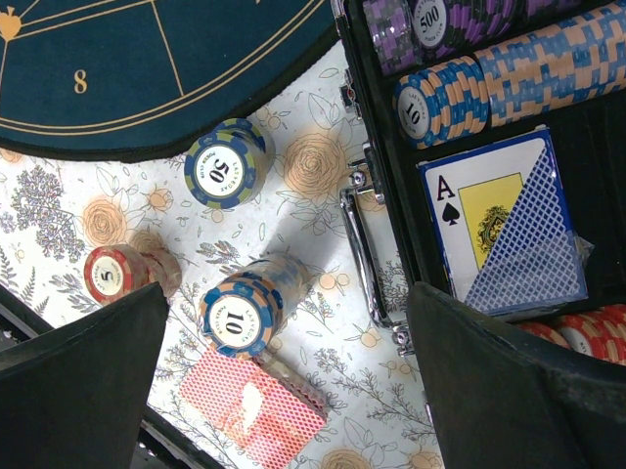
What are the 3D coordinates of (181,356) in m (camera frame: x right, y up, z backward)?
(-0.102, -0.094, -0.321)

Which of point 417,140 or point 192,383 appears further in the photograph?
point 192,383

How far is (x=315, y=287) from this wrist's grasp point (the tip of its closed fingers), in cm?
14.1

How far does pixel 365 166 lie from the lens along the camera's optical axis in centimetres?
23.5

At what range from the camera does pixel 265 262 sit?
0.251m

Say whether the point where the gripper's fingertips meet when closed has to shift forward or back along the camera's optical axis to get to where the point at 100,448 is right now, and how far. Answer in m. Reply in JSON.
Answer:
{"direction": "back", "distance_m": 0.054}

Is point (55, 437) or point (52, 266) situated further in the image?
point (52, 266)

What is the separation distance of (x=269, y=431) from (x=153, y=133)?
224 mm

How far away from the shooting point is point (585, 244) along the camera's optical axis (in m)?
0.225

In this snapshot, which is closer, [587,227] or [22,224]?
[587,227]

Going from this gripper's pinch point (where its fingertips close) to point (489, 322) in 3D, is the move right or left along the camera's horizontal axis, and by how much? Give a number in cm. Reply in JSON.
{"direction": "right", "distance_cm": 5.3}

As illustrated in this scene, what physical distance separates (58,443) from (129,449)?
0.041 m

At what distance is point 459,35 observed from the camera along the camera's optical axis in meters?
0.216

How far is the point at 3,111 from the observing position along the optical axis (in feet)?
1.049

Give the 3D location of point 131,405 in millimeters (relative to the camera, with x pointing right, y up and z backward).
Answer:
(-50, -47, -113)

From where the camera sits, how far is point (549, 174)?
0.222 meters

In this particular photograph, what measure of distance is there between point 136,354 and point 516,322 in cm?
20.4

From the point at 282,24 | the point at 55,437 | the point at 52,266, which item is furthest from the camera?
the point at 52,266

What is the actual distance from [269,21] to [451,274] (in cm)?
18.9

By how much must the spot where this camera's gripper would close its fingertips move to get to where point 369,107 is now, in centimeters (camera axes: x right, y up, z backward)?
(3.9, 8.7, -7.9)

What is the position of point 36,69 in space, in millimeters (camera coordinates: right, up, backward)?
(-210, 126, -308)

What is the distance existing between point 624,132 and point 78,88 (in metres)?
0.345

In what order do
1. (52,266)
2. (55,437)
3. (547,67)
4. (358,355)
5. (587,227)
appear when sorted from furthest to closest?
(52,266) → (358,355) → (587,227) → (547,67) → (55,437)

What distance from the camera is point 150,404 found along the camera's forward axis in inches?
13.15

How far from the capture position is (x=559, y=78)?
200 millimetres

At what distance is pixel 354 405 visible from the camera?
294 millimetres

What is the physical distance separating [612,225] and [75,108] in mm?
354
